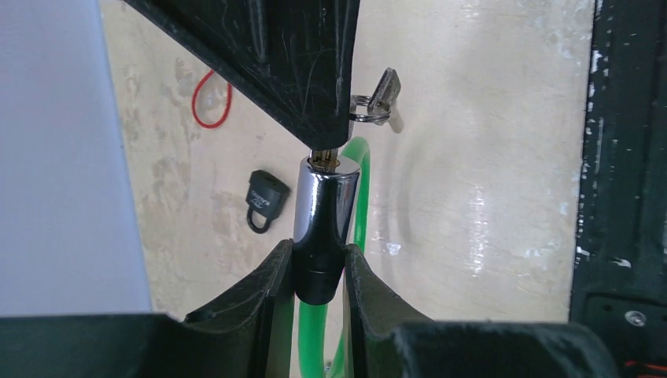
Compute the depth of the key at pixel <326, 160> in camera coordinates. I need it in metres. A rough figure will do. The key at pixel <326, 160> sits about 0.11 m away.
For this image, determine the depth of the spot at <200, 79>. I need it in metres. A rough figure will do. Around 0.50 m.
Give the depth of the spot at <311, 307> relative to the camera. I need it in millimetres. Approximately 110 mm.
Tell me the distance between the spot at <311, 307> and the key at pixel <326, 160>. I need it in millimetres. About 48 mm, straight-line.
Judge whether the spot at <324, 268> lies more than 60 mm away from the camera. yes
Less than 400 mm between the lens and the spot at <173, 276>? no
